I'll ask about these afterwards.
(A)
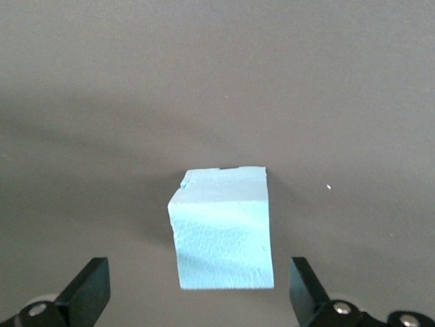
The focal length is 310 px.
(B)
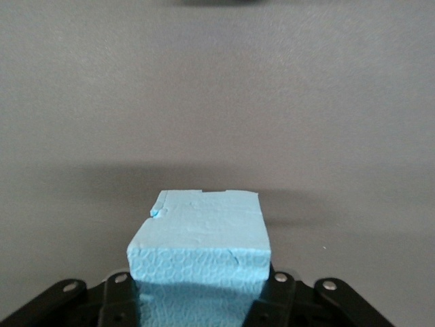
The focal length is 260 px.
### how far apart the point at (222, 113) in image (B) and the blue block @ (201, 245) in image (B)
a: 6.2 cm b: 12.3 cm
b

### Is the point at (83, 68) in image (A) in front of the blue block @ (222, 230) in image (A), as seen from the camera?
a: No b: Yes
a

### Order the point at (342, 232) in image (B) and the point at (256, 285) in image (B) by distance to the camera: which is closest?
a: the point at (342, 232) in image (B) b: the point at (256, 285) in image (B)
b

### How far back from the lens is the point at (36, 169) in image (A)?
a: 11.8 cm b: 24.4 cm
b

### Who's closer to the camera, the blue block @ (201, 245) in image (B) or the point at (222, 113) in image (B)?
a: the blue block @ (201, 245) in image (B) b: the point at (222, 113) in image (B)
a

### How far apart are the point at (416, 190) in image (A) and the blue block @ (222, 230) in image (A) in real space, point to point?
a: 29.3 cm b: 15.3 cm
b

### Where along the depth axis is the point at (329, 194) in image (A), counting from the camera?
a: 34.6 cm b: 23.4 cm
b

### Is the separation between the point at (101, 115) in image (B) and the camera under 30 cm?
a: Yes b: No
a

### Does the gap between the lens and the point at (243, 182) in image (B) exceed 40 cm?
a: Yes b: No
b

